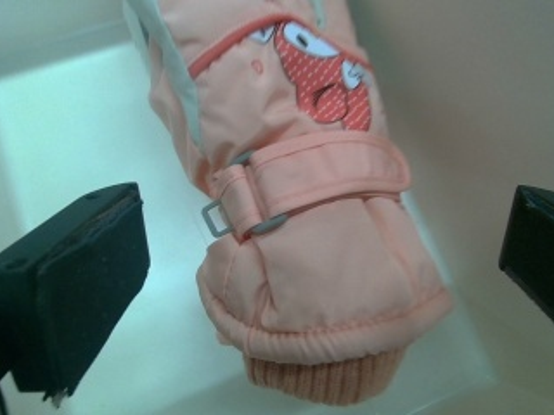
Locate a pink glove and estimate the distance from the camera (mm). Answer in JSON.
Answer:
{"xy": [314, 225], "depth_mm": 112}

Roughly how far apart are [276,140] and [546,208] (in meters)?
0.076

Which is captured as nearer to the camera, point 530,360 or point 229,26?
point 229,26

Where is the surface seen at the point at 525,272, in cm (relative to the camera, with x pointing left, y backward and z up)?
(-5.7, -8.2, -1.5)

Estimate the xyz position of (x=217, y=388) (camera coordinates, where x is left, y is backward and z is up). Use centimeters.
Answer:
(2.9, -18.6, -8.9)

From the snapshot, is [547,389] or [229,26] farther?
[547,389]

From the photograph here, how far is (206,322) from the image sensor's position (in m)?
0.193

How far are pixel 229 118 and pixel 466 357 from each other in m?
0.176

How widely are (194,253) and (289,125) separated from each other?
0.344 feet

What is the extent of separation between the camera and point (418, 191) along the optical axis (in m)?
0.205

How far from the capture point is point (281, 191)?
0.113 m

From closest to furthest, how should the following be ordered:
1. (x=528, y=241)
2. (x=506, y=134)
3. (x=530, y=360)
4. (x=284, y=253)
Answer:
(x=528, y=241)
(x=284, y=253)
(x=506, y=134)
(x=530, y=360)

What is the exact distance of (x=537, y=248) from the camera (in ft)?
0.255

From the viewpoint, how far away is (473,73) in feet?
0.476

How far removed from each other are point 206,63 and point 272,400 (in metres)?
0.156

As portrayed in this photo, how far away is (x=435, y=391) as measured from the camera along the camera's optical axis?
0.623 feet

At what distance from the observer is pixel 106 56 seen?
8.86 inches

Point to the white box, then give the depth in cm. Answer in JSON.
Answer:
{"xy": [63, 104], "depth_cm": 21.7}

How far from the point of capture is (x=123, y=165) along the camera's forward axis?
210 millimetres
